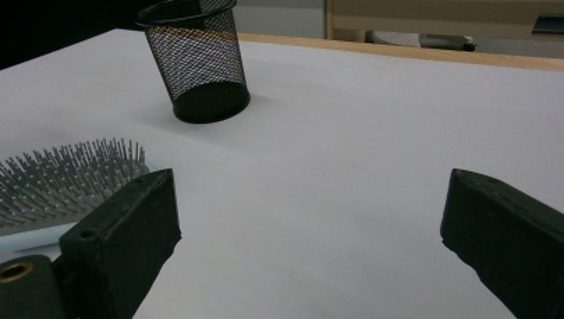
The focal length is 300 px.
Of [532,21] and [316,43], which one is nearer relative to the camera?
[316,43]

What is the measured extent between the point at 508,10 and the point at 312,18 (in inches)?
30.51

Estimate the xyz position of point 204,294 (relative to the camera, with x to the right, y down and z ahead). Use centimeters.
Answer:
(-4.1, 7.1, 15.8)

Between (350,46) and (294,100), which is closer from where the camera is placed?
(294,100)

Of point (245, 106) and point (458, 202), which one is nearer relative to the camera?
point (458, 202)

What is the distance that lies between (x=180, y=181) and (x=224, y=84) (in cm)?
10.5

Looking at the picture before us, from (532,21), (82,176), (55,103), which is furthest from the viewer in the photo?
(532,21)

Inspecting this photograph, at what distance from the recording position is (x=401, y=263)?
16.2 cm

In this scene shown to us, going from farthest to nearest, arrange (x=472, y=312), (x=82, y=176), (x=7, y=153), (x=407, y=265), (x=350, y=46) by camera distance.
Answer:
(x=350, y=46)
(x=7, y=153)
(x=82, y=176)
(x=407, y=265)
(x=472, y=312)

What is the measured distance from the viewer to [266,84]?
0.354 metres

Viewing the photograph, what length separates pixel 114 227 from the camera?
63 millimetres

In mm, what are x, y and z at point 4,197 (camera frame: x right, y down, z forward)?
(-184, 25, 199)

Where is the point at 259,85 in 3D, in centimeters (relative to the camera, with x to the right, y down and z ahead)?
(-2.6, -8.6, 35.4)

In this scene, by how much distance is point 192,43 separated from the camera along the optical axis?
25.0 cm

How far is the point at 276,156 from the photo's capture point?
0.246m

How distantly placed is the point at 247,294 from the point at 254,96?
0.741 feet

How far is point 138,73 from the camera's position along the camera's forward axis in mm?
423

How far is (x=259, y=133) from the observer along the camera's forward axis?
0.275 metres

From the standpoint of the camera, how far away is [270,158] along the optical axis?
24.6 centimetres

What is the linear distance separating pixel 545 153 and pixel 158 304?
0.275 metres

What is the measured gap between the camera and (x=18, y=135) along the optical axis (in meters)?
0.315

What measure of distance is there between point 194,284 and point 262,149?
4.88 inches
